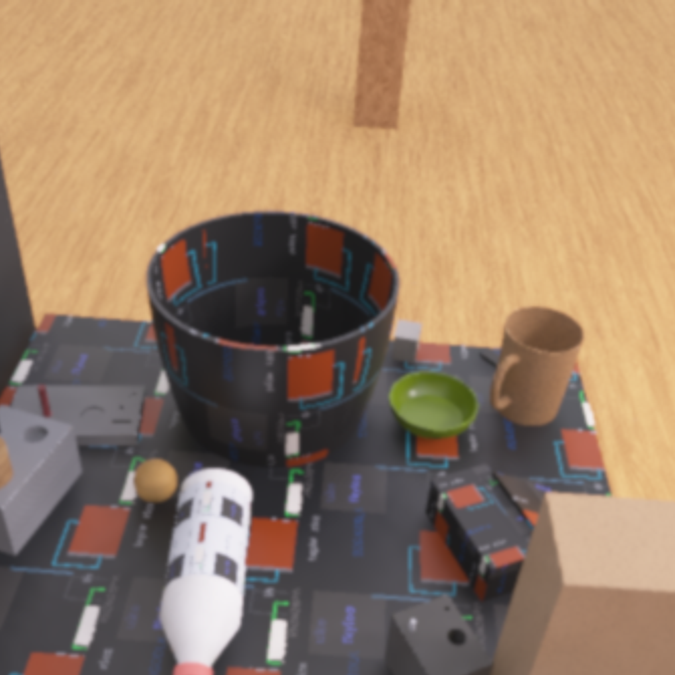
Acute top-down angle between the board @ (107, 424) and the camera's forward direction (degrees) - 84 degrees
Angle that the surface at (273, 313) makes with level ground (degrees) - 79 degrees
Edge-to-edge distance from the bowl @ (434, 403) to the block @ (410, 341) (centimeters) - 5.6 cm
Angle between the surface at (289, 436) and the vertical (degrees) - 11 degrees
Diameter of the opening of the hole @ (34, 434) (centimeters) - 2.5 cm
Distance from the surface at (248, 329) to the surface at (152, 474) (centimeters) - 27.2 cm
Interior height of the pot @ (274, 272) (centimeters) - 17.5 cm
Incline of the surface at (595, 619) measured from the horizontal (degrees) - 90 degrees
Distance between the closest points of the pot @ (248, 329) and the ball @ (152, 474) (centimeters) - 5.3 cm
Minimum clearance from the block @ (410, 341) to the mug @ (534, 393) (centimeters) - 10.3 cm
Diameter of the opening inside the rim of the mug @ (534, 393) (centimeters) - 8.5 cm
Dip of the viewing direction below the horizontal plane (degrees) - 37 degrees
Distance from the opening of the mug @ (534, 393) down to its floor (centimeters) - 10.7 cm
